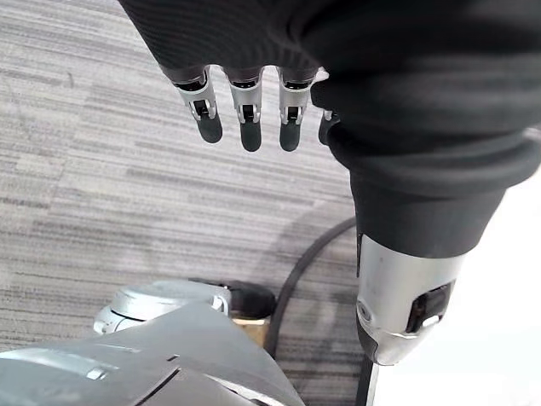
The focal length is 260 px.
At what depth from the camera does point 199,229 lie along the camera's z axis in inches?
22.09

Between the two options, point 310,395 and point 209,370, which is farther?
point 310,395

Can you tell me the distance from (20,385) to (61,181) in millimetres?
561

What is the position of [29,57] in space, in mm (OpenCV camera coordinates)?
(-544, -328, 598)

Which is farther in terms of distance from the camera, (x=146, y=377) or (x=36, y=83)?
(x=36, y=83)

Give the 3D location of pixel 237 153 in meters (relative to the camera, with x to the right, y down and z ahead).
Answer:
(-0.079, -0.119, 0.621)

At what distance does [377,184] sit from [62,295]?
0.625m

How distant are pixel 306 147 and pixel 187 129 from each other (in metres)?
0.289

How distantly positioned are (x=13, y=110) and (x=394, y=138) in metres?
0.787

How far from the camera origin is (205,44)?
0.287ft

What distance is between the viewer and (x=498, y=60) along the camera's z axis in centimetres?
4.2

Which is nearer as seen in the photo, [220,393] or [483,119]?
[483,119]

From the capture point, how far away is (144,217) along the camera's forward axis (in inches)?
21.63

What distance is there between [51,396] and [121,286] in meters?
0.469

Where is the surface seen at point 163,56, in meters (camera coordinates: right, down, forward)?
(-0.040, -0.054, 0.099)

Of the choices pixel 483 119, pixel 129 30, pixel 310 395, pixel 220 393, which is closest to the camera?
pixel 483 119

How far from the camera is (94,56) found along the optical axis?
2.048 ft

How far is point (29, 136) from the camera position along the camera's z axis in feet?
1.817

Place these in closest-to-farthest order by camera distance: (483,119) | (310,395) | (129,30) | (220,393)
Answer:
(483,119)
(220,393)
(310,395)
(129,30)

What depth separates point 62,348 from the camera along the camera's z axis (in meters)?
0.139

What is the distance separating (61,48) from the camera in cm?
61.7

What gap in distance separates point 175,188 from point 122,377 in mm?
492

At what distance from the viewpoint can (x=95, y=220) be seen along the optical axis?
533mm
